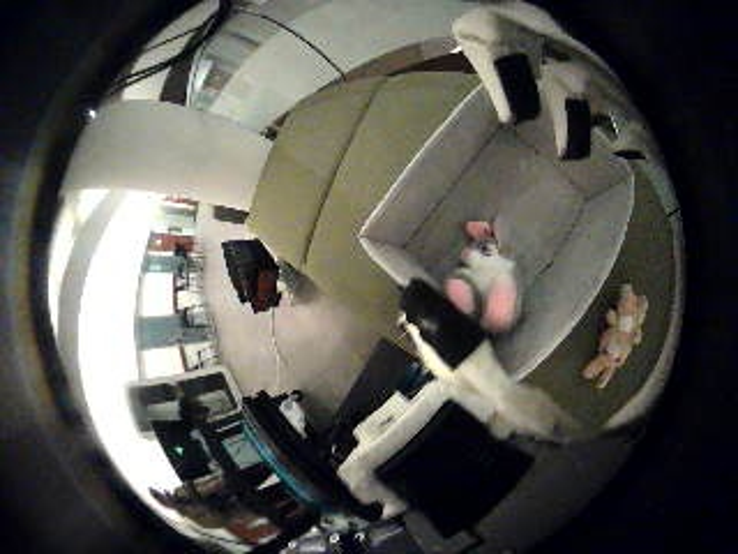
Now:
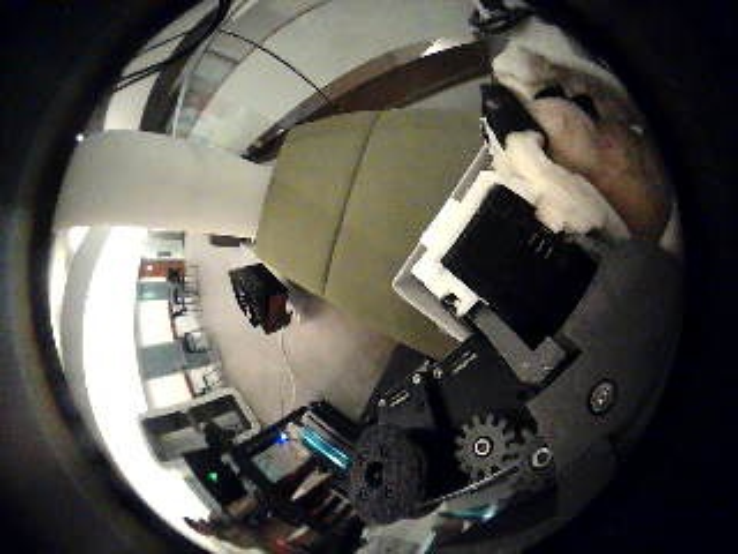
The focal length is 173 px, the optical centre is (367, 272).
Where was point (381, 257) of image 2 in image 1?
hidden
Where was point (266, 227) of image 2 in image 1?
[260, 195]
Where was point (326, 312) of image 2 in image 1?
[316, 296]
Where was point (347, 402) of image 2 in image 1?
[327, 395]
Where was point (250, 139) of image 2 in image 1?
[268, 120]
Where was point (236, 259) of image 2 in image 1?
[238, 235]
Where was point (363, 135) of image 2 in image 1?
[365, 97]
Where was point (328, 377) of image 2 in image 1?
[313, 366]
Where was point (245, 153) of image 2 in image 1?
[262, 133]
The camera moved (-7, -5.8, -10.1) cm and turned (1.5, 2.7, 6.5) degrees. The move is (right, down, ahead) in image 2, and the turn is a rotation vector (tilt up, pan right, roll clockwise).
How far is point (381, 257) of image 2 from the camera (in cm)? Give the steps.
Match in image 1: hidden, so can't triangulate
Estimated depth ~ 50.3 cm
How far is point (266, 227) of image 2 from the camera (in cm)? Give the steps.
Match in image 1: (260, 195)
Lens distortion: too large to triangulate
Estimated depth ~ 78.9 cm
